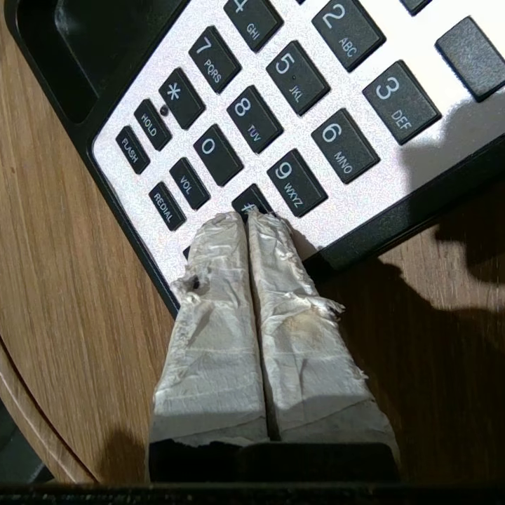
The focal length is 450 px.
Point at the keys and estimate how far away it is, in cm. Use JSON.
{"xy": [294, 77], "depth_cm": 10.7}
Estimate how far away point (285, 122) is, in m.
0.112
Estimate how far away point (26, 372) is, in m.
0.266
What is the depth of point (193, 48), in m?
0.123
